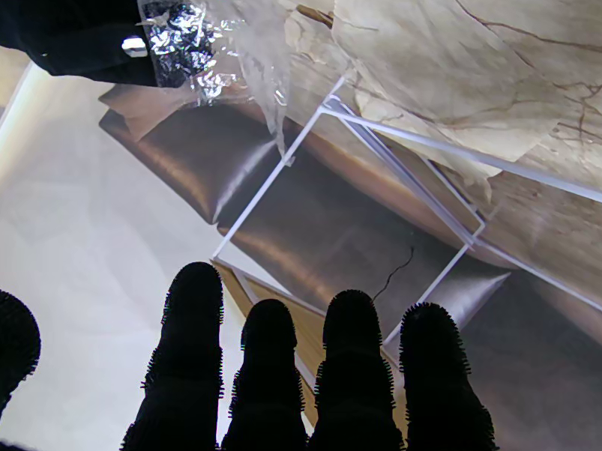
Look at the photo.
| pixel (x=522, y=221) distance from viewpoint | 365 mm |
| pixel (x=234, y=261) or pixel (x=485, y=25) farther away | pixel (x=234, y=261) |
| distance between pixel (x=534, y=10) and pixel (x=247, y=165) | 560 mm |
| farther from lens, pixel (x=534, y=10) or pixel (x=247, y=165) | pixel (x=247, y=165) |
